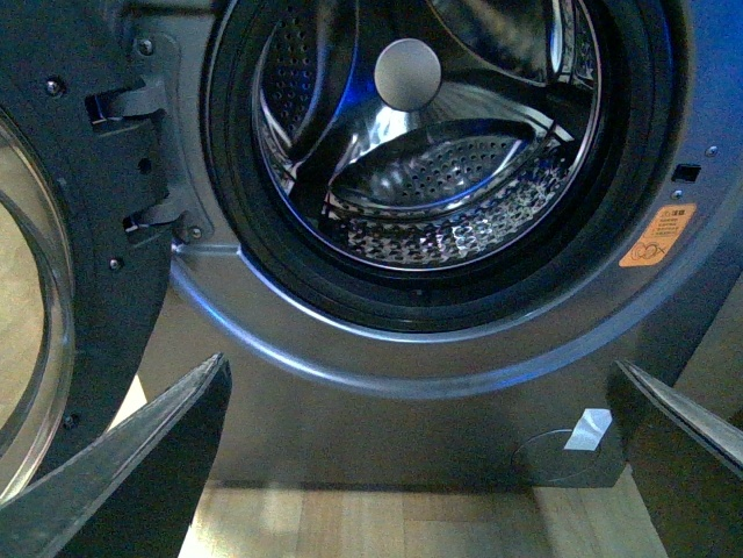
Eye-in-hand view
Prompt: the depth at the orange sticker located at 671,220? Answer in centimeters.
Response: 39.6 centimeters from the camera.

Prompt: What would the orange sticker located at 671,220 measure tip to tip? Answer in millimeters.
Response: 64 millimeters or so.

